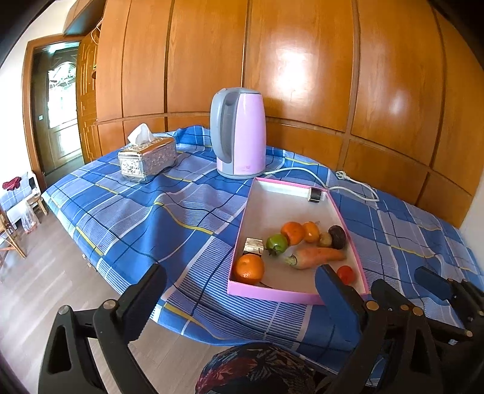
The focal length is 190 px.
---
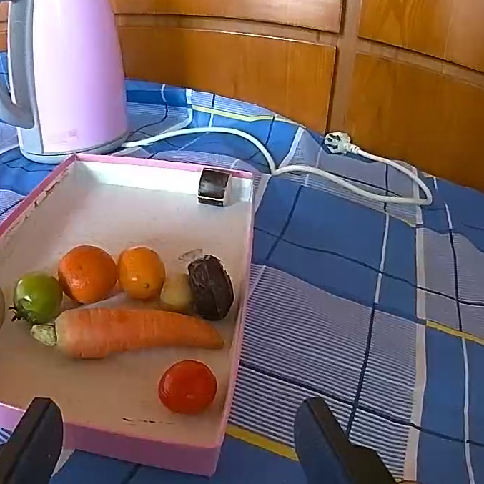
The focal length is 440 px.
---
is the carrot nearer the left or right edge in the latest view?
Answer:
Left.
